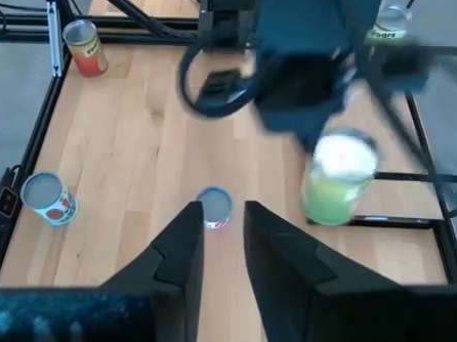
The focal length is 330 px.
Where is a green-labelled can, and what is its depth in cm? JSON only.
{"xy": [344, 161], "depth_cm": 33.6}
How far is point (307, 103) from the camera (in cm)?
22.1
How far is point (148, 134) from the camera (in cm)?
66.7
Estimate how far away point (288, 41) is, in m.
0.187
